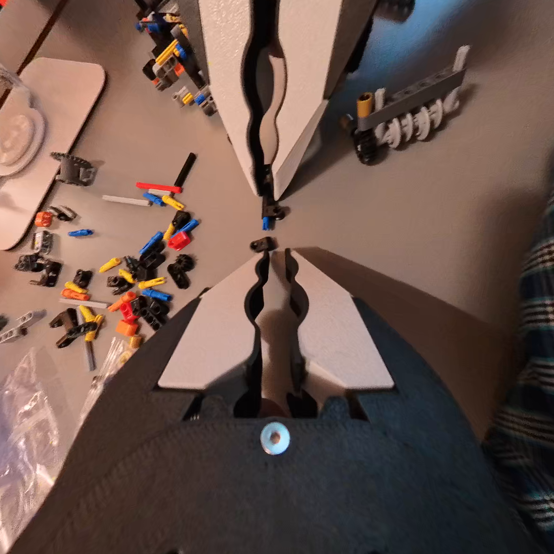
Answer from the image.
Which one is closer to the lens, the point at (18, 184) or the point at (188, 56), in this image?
the point at (188, 56)
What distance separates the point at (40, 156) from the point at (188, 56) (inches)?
7.9 inches
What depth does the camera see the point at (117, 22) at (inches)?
10.5 inches
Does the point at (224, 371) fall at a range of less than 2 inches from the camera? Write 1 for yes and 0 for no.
0
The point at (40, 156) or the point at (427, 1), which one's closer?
the point at (427, 1)
